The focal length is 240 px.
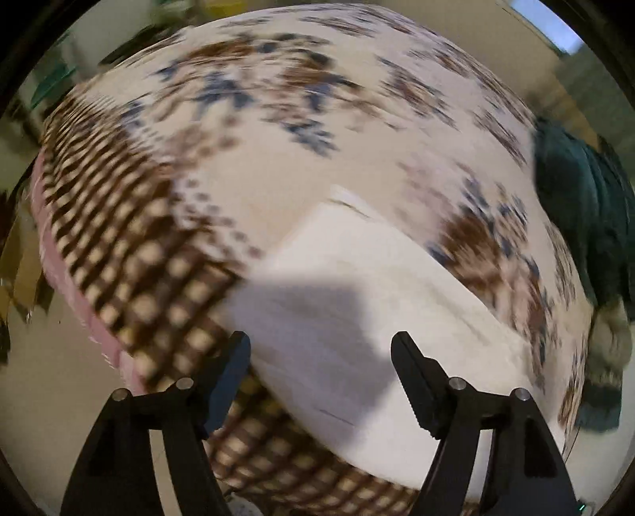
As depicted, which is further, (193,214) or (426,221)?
(426,221)

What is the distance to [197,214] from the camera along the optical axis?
20.5 centimetres

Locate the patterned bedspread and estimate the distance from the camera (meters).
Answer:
(237, 118), 0.241 meters

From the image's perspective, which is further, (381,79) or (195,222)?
(381,79)

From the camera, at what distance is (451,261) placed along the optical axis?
28.3 centimetres

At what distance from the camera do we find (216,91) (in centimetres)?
24.5

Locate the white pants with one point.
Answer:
(377, 258)

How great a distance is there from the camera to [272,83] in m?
0.269

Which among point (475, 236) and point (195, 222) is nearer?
point (195, 222)

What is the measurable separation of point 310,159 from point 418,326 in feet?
0.708

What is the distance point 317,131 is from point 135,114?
0.256m

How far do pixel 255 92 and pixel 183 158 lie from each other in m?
0.137

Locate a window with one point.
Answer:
(551,24)

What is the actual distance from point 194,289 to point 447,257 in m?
0.288

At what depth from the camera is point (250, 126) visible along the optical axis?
0.243 meters

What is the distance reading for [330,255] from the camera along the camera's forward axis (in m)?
0.232

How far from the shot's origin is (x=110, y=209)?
7.15 inches

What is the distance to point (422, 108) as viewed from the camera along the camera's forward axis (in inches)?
13.42

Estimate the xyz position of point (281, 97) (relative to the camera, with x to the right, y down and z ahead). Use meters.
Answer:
(-0.048, -0.219, 0.265)

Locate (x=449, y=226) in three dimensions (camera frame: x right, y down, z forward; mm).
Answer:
(180, -50, 297)
